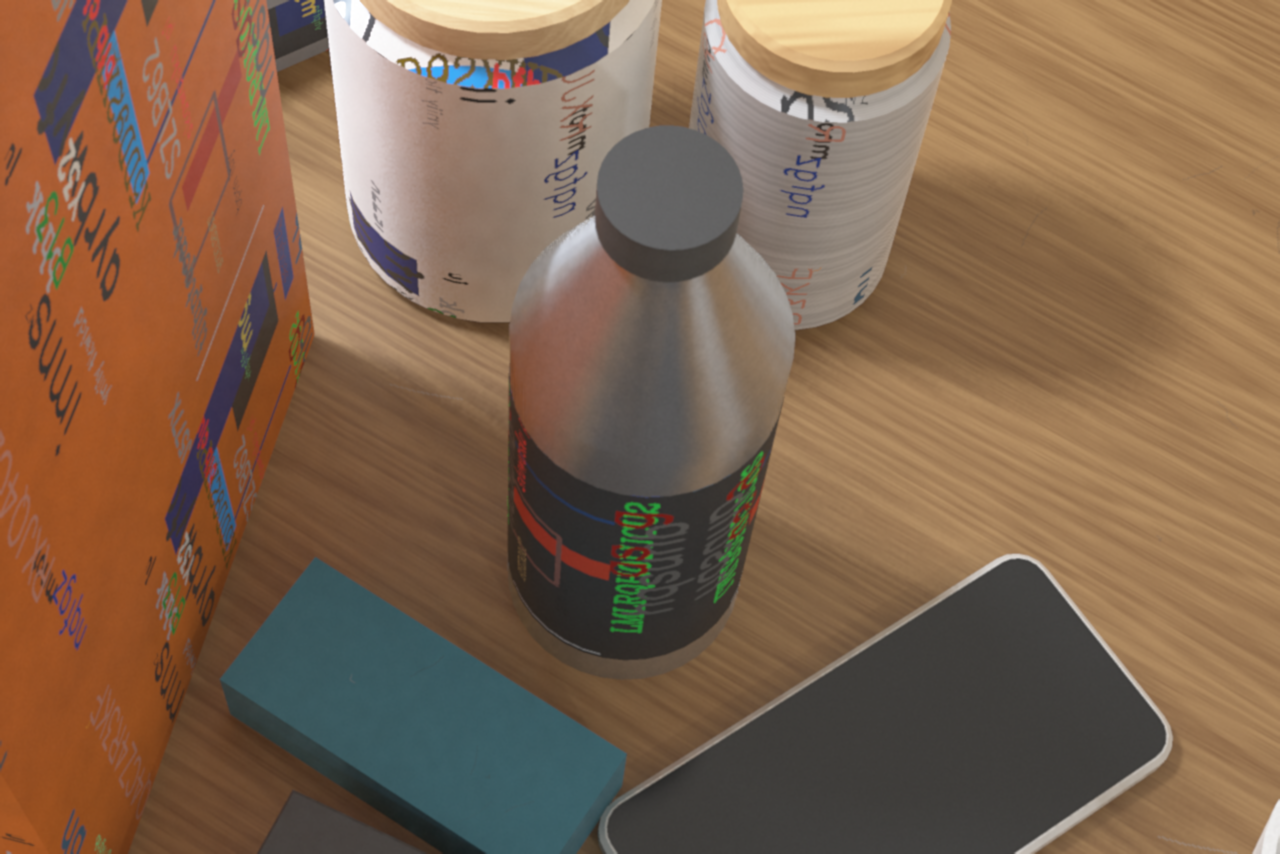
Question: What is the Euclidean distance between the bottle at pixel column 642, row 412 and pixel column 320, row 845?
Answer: approx. 0.146 m

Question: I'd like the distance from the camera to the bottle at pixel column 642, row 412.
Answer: approx. 0.505 m

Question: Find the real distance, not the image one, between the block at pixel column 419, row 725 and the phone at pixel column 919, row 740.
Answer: approx. 0.135 m

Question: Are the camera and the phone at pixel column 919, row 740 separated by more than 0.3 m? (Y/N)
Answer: Y

